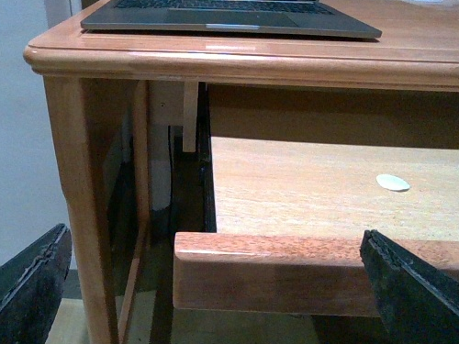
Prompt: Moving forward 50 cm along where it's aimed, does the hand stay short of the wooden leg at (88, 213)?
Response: nope

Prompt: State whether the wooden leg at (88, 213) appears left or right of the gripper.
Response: Left, I think.

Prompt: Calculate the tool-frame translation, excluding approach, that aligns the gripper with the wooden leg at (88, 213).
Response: Go 11.6 cm to the left and 18.7 cm down.

